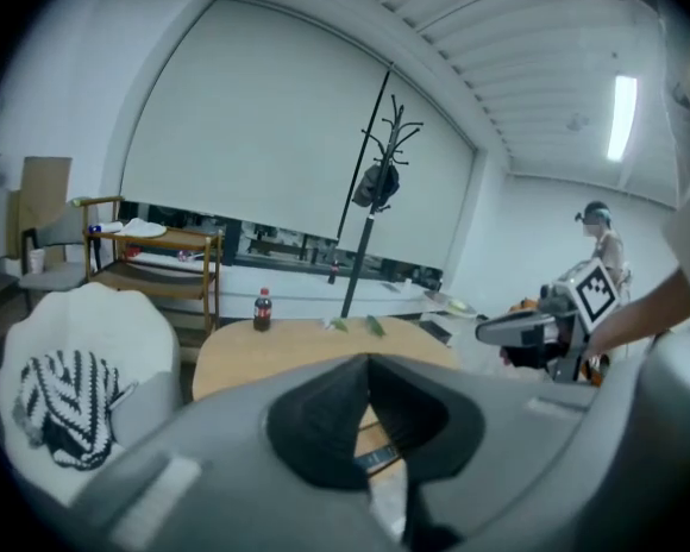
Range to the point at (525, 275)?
79.0 inches
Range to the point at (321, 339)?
26.6 inches
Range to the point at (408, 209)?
67.5 inches
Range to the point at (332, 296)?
57.3 inches
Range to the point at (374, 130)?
49.9 inches
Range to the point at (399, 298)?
70.3 inches
